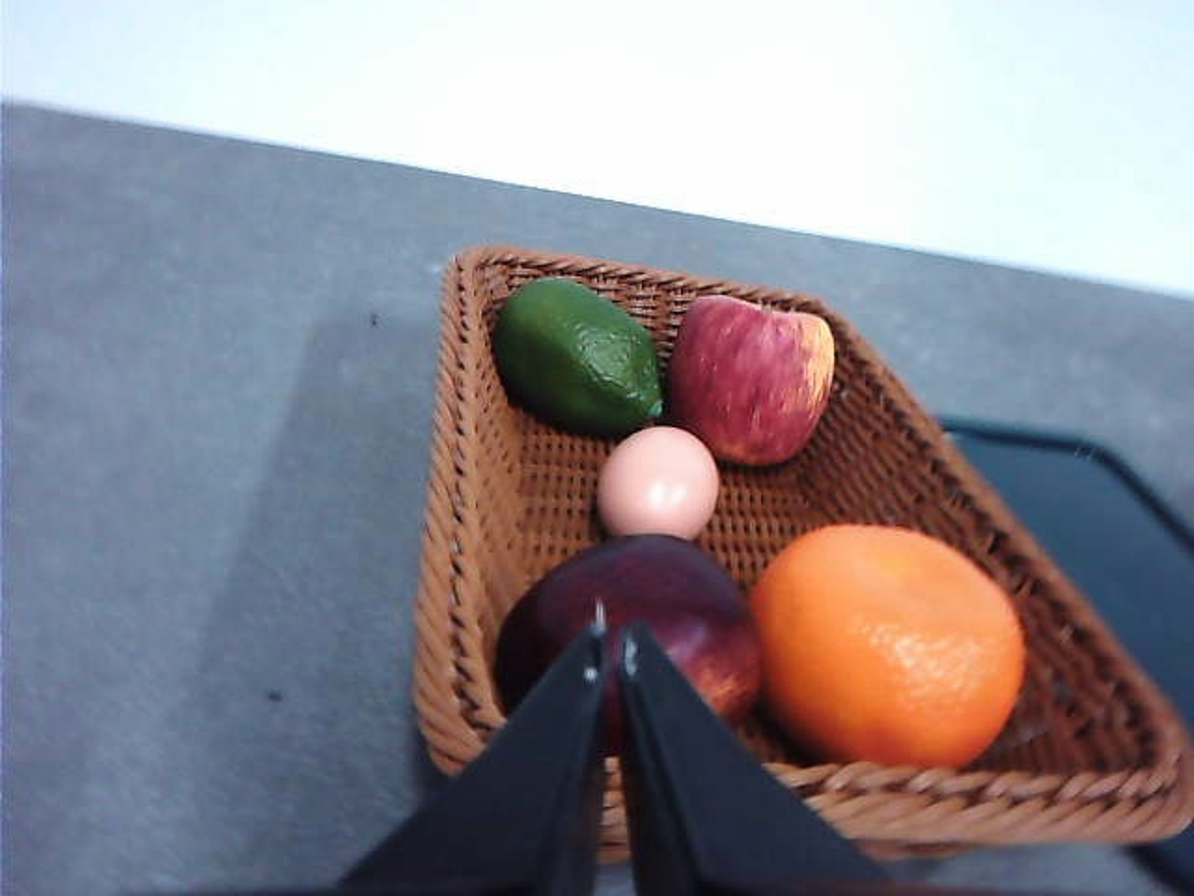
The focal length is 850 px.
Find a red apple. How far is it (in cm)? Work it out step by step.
Location: (749, 379)
Edge pixels: (669, 367), (828, 400)
Size in pixels = sqrt((828 - 669)^2 + (400 - 367)^2) = 162 px
True size ≈ 6.8 cm
Depth = focal length * true size / size in pixels = 850 * 6.8 / 162 = 35.7 cm
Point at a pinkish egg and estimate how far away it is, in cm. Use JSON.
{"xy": [657, 482], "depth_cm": 29.2}
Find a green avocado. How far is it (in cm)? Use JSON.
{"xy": [577, 355], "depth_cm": 34.9}
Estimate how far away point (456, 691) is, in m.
0.18
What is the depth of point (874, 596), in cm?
23.1
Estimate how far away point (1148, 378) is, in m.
0.63
